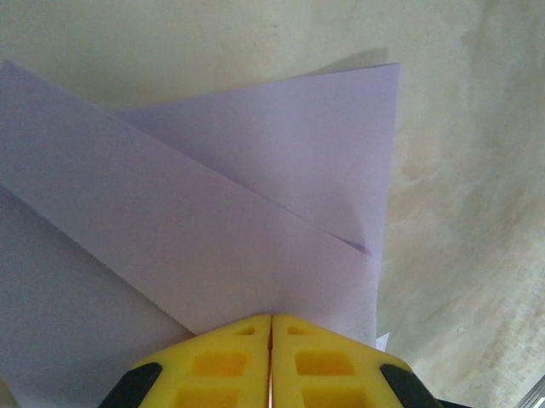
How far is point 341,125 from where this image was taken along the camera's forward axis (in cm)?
8.4

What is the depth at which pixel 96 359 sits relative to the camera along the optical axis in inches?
2.57

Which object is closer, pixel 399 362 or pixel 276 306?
pixel 399 362

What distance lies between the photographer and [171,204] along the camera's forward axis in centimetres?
6.4

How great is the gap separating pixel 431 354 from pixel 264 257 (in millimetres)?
146

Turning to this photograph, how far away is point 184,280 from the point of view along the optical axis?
0.072 meters

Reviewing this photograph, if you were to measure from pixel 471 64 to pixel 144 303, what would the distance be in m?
0.118

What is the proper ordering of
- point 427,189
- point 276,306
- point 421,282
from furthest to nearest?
point 421,282 > point 427,189 > point 276,306

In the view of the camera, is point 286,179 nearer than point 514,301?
Yes

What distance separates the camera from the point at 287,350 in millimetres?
69

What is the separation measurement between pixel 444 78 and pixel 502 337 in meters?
0.246

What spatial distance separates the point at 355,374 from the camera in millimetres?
61

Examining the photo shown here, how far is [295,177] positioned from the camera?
0.081m

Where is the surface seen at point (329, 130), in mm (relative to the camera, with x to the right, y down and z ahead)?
(15, -19, 82)

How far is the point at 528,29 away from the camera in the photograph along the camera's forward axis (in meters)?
0.119

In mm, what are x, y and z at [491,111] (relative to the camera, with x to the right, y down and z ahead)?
(85, -36, 124)

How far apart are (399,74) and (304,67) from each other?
1.31 inches
